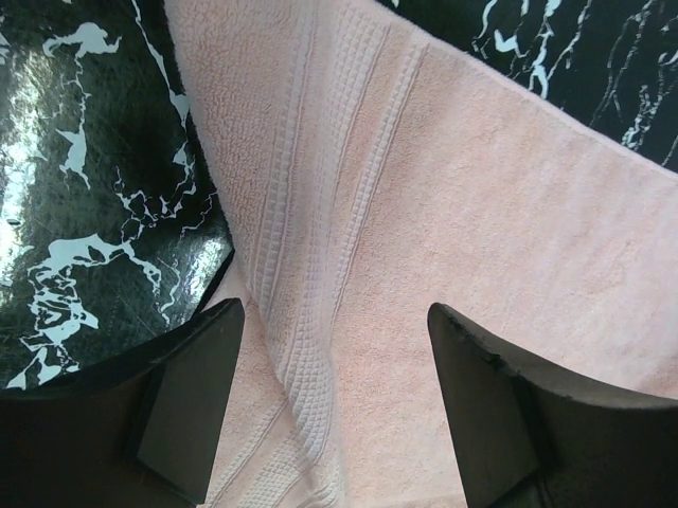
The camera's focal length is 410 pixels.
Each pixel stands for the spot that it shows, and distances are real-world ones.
distance between the point at 424,258 and the point at 492,184	2 in
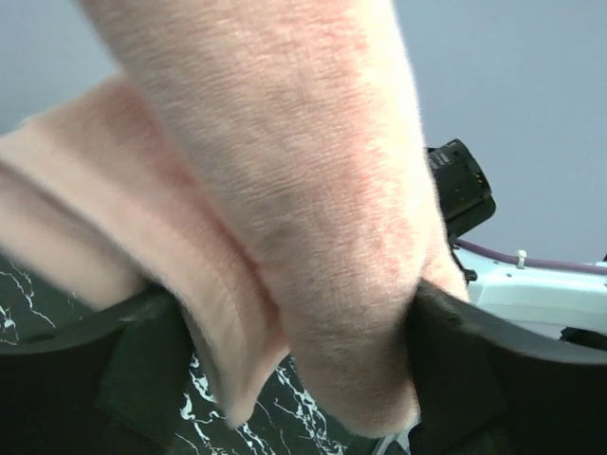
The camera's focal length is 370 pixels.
distance between the point at 188,227 and the point at 105,387	2 in
